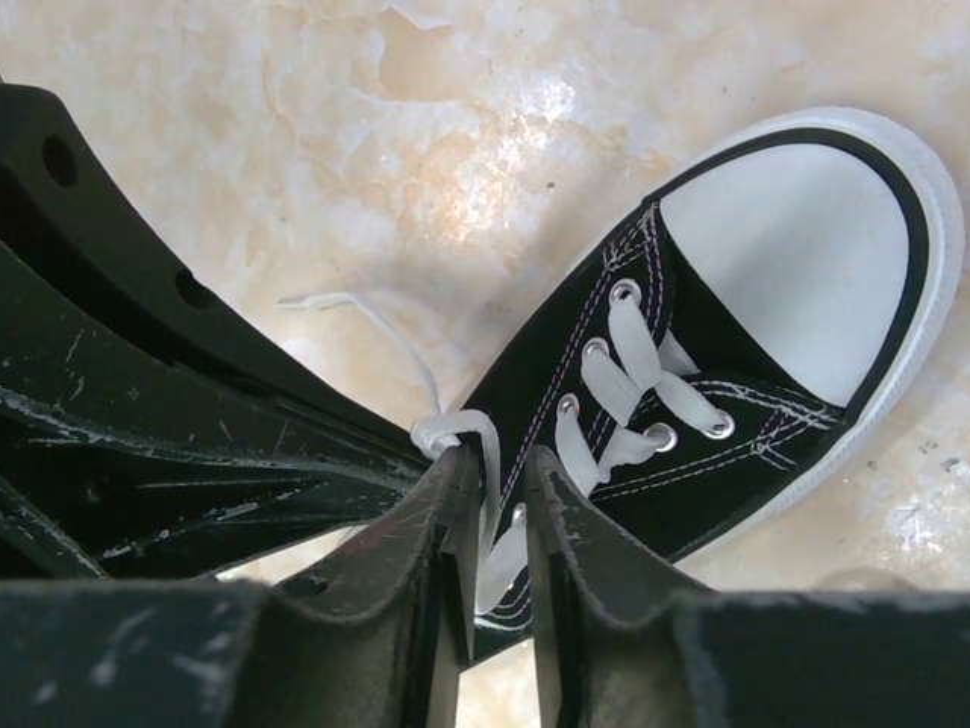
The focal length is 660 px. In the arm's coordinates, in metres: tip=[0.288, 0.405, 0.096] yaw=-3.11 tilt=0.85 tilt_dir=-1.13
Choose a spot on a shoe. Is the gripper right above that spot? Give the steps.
Shoe: at (705, 370)
Where the gripper would land: (551, 431)
Offset right in the picture ≈ 0.040 m
Offset up in the picture ≈ 0.018 m
Picture right, in the arm's axes = (cos(yaw), sin(yaw)) = (cos(-3.11), sin(-3.11)) = (-1.000, -0.032)
Picture up, in the arm's axes = (-sin(yaw), cos(yaw)) = (0.032, -1.000)
Move = offset right × picture right + offset up × picture up = 0.040 × (-1.000, -0.032) + 0.018 × (0.032, -1.000) = (-0.039, -0.019) m
Target = tip + move = (0.288, 0.405) + (-0.039, -0.019) = (0.249, 0.386) m
Length of the move = √((-0.039)² + (-0.019)²) = 0.043 m
Lined up (within 0.02 m)? 0.043 ≥ 0.02, so no
